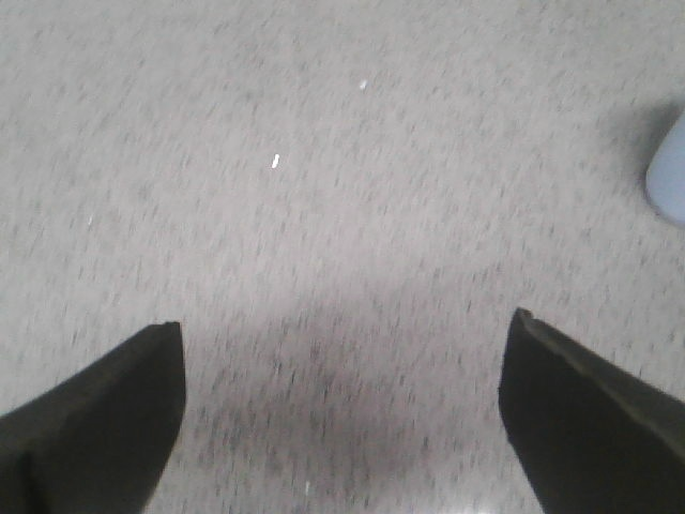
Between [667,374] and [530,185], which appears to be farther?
[530,185]

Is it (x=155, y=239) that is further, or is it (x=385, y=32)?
(x=385, y=32)

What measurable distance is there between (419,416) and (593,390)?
20.3 cm

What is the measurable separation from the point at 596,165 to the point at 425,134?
4.33 inches

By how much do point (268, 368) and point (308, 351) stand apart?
2.3cm

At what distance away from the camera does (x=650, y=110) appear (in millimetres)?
355

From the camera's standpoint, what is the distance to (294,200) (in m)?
0.320

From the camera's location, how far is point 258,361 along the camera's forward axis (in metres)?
0.280

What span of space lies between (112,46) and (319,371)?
10.42 inches

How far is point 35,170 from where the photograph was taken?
1.064 ft

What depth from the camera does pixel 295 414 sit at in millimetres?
270

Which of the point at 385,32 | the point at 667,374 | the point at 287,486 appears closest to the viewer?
the point at 287,486

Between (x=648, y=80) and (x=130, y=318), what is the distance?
0.369 metres

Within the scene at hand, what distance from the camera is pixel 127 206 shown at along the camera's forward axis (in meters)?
0.316

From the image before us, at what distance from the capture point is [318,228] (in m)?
0.313

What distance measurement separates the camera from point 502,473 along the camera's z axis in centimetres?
26.1

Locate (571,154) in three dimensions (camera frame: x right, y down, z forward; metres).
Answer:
(0.146, -0.050, 0.339)

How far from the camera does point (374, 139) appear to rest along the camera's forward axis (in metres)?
0.340

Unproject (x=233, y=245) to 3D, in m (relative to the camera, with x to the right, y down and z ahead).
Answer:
(-0.064, 0.007, 0.307)

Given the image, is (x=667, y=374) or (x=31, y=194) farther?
(x=31, y=194)

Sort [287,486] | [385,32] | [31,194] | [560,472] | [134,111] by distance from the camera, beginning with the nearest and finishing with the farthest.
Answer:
[560,472]
[287,486]
[31,194]
[134,111]
[385,32]

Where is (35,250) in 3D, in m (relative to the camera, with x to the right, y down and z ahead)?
(-0.176, 0.010, 0.303)

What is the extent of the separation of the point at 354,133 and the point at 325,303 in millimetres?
116
